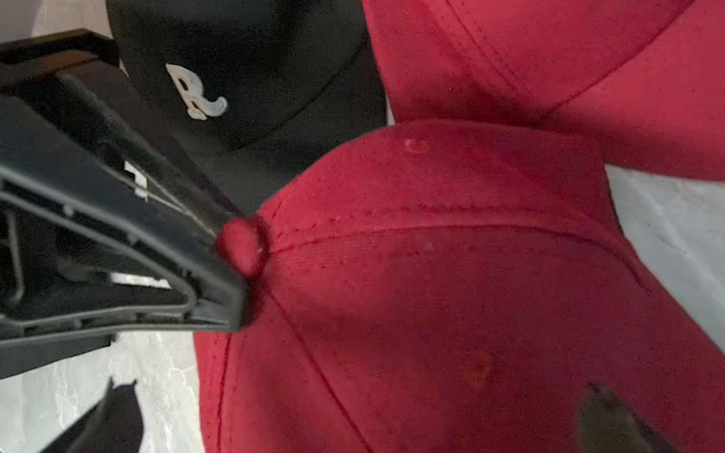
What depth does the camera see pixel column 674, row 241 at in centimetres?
Estimated at 18.7 cm.

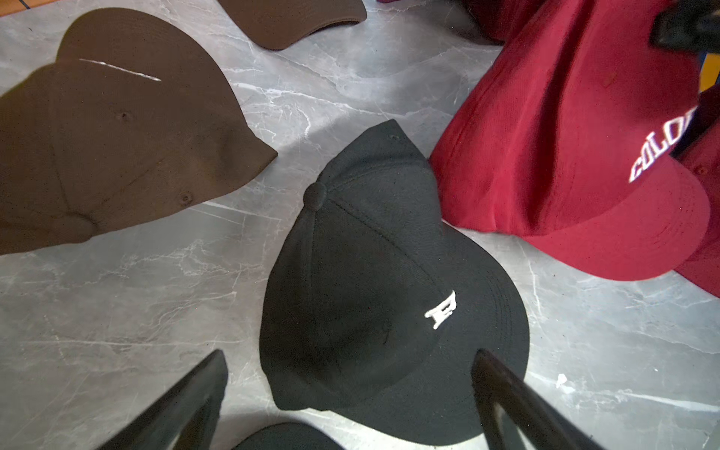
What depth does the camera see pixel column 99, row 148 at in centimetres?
Estimated at 14.2 cm.

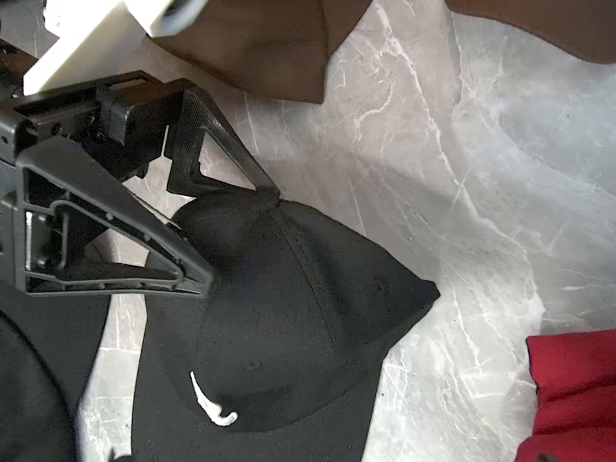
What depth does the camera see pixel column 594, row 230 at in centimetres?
Estimated at 24.4 cm.

